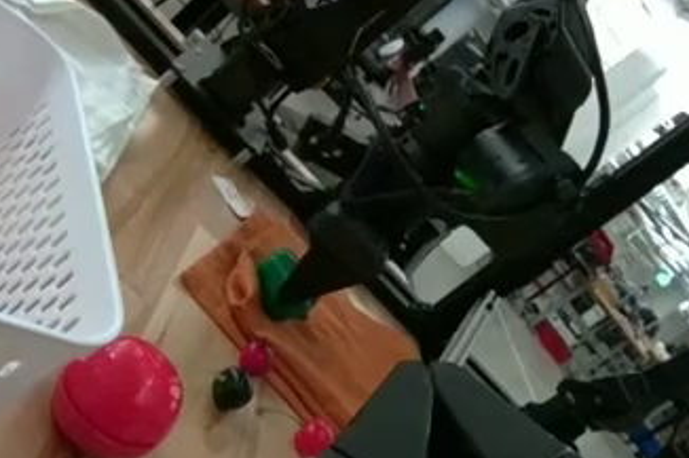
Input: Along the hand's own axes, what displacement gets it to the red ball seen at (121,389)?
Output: left 12.1 cm, down 9.0 cm and forward 16.3 cm
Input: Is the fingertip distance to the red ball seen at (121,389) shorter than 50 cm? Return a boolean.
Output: true
